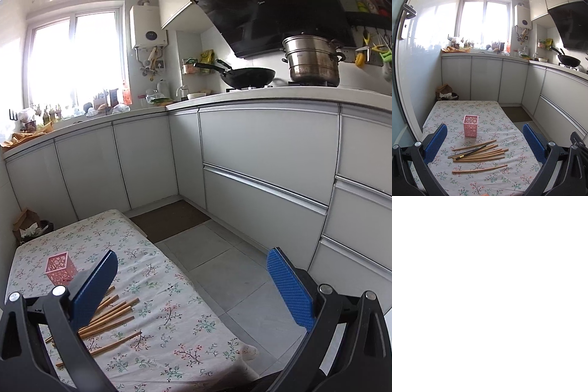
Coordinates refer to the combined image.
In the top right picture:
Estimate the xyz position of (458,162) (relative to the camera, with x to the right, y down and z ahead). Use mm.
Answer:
(-136, 279, 317)

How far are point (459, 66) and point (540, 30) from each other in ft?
5.211

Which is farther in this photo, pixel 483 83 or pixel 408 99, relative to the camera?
pixel 483 83

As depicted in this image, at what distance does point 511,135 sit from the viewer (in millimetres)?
509

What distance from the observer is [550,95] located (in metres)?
0.822

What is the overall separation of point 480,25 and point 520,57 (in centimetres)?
101.1

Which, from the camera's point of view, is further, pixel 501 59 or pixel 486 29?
pixel 486 29

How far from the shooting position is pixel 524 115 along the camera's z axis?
127.8cm

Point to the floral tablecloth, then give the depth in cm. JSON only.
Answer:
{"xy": [494, 114], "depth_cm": 70.0}

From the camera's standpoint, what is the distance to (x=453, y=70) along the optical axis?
1079mm

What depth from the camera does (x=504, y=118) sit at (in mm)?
664

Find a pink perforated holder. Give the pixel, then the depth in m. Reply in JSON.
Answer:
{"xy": [470, 126], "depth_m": 0.444}

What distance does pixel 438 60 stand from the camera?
2.950 ft

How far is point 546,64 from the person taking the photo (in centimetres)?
81.5

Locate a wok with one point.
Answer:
[569, 61]

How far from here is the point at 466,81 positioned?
1170 mm

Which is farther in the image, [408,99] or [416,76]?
[416,76]

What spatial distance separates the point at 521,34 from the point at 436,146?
1.955 metres

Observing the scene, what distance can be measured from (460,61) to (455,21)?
43.60 inches

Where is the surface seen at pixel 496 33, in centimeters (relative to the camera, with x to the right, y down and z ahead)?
(13.5, -126.8, 151.6)
